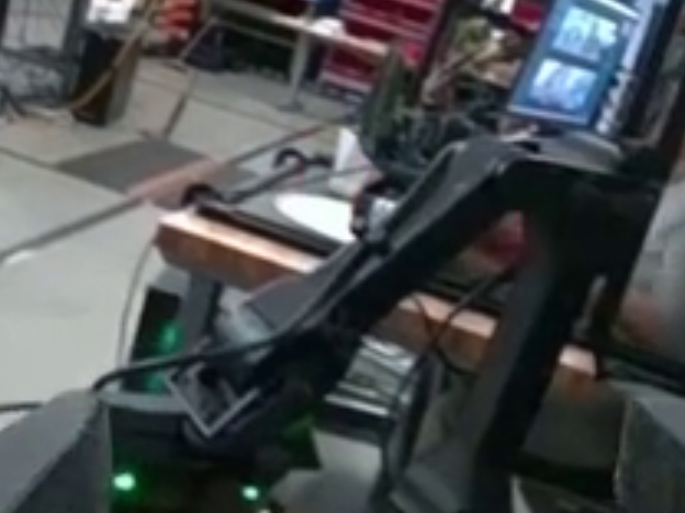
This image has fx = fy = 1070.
<question>please estimate depth for the spot at pixel (222, 244)</question>
<answer>1.87 m</answer>
<question>please estimate depth for the spot at pixel (37, 90)</question>
<answer>5.68 m</answer>
<question>please estimate depth for the spot at pixel (24, 198)</question>
<answer>4.66 m</answer>
